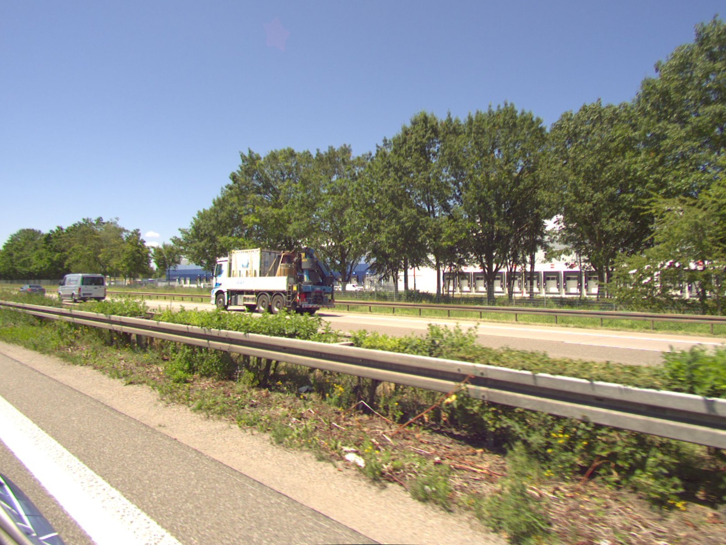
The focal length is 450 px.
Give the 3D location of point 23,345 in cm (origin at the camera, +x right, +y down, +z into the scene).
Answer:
(-792, 167, 1072)

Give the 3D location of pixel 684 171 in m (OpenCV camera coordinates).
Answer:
(19.22, -5.83, 26.69)

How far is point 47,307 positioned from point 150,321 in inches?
264

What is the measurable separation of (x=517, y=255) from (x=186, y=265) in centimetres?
4959

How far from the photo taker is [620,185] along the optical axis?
3189cm

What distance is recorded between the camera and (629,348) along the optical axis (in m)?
12.0

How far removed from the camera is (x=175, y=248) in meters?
73.4

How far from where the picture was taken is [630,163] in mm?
28911

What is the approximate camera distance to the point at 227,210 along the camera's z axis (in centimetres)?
6426

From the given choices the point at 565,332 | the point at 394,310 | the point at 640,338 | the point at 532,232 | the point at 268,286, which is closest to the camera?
the point at 640,338

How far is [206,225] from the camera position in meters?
66.0

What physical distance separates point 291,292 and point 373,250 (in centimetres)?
2644

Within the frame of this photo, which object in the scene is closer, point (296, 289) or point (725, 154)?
point (296, 289)

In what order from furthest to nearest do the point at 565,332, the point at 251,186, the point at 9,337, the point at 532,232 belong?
the point at 251,186 → the point at 532,232 → the point at 565,332 → the point at 9,337

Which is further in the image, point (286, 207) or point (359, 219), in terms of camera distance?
point (286, 207)

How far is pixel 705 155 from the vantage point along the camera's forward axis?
2598 cm

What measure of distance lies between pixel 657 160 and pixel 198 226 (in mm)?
57745

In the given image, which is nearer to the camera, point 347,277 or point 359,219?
point 347,277

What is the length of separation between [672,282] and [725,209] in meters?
5.76

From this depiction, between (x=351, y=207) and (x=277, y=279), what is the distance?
32826mm

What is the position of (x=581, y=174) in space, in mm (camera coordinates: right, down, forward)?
(16102, -7019, 32964)

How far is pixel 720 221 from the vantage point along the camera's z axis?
24069 mm

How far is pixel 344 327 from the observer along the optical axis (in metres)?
17.4
